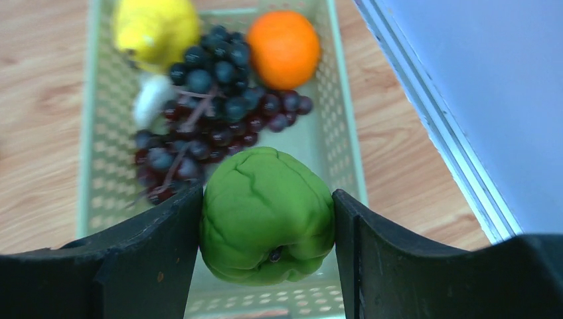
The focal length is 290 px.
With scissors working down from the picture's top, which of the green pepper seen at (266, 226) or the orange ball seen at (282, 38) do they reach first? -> The orange ball.
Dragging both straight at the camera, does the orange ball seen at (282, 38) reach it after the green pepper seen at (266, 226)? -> Yes.
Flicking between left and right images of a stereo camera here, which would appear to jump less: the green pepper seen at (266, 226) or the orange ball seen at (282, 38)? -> The orange ball.
